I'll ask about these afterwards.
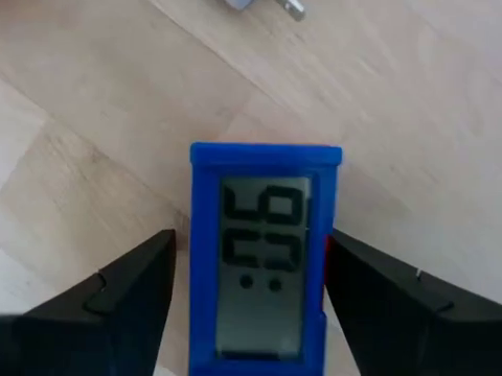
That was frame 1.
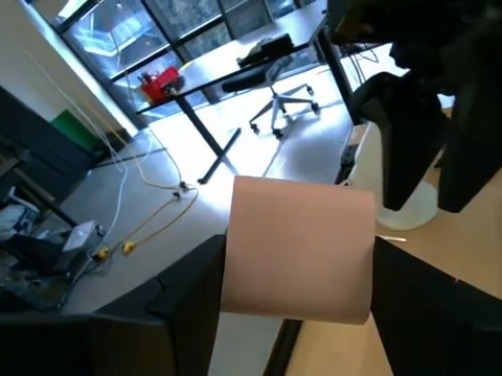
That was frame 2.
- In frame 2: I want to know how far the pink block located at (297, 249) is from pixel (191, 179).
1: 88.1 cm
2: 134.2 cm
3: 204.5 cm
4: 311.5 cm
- 4
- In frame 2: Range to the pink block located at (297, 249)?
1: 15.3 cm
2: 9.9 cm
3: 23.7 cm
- 2
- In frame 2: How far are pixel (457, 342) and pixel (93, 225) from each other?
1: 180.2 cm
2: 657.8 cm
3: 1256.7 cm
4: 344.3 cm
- 4
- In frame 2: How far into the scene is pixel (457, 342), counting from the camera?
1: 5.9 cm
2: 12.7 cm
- 1
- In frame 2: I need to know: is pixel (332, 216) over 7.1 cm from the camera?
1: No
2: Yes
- 2
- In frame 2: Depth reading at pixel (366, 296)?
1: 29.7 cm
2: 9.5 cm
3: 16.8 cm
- 2
